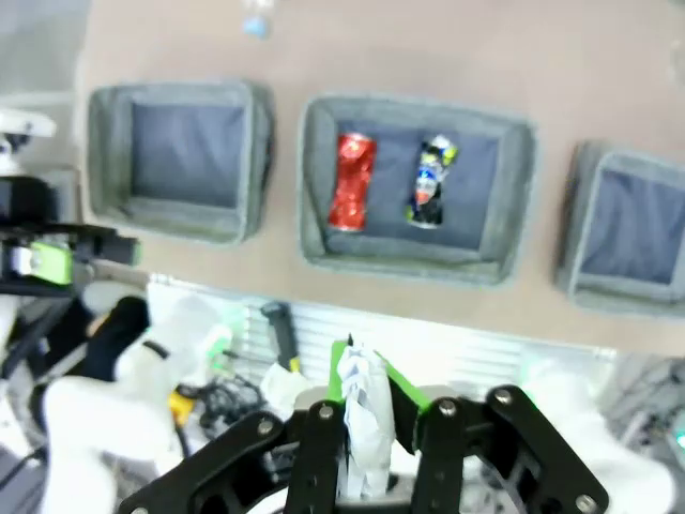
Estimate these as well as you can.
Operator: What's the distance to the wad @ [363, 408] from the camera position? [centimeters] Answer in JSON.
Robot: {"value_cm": 10.7}
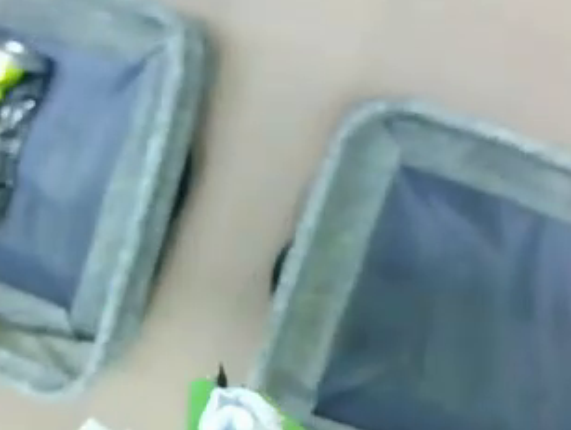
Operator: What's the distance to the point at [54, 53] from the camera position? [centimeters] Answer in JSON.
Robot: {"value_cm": 38.7}
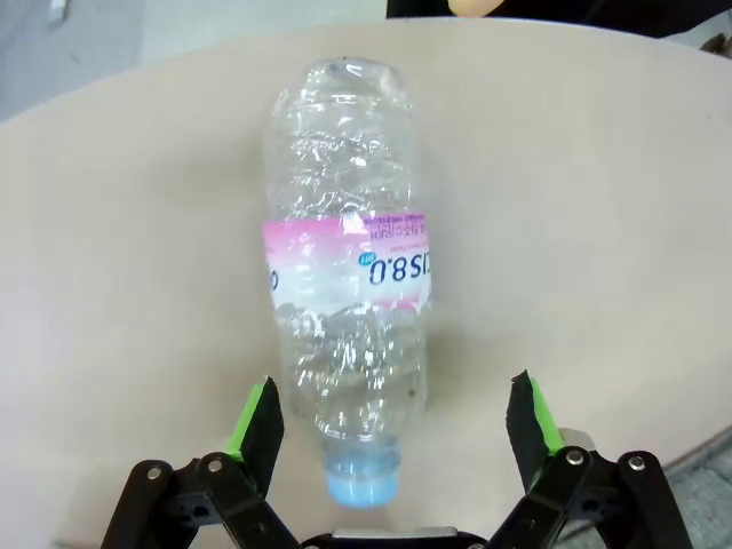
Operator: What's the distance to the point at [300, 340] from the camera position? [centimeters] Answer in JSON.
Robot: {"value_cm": 13.6}
